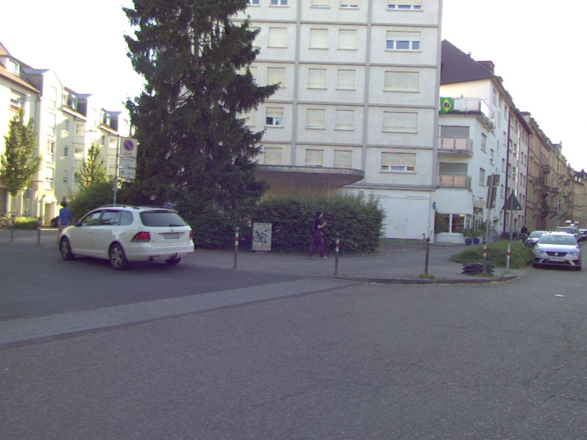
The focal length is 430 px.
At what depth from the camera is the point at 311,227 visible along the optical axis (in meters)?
15.5

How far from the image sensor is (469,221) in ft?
124

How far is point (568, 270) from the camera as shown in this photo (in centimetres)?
1557

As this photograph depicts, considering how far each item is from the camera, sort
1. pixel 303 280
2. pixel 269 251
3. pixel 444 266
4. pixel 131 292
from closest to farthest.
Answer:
pixel 131 292 → pixel 303 280 → pixel 444 266 → pixel 269 251

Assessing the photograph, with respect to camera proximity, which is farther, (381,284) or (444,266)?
(444,266)

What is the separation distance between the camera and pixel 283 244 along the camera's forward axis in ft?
57.2

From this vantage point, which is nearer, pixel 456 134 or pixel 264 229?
pixel 264 229

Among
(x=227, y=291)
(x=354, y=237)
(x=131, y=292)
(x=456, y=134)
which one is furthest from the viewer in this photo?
(x=456, y=134)

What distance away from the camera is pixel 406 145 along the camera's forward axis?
3250 centimetres

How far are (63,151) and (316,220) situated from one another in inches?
1676

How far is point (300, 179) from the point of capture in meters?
31.2

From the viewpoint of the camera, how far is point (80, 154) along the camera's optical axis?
4373cm

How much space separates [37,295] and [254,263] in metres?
5.72

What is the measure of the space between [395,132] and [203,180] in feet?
65.4

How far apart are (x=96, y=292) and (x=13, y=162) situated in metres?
30.6

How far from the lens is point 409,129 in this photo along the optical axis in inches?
1281

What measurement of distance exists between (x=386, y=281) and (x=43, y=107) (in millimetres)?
44751

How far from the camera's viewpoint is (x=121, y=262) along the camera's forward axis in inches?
397

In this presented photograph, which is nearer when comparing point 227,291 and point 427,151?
point 227,291

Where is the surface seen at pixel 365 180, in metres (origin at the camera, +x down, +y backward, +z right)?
(-2.85, -32.51, 5.35)

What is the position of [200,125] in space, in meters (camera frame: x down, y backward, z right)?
(-3.60, -17.15, -3.66)

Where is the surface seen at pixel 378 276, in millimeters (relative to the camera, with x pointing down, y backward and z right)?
(1348, -10852, 2106)

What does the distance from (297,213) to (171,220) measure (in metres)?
7.42
